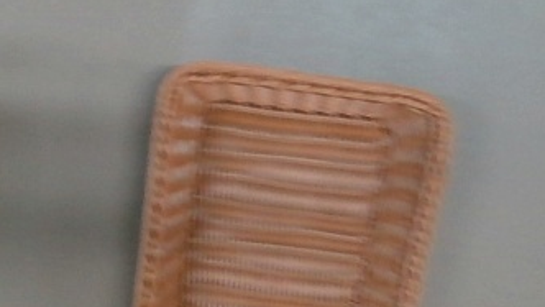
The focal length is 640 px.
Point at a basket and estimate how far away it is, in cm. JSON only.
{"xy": [294, 184], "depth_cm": 59.2}
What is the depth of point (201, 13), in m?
0.561
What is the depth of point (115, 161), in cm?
58.7
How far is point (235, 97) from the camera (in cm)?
56.1
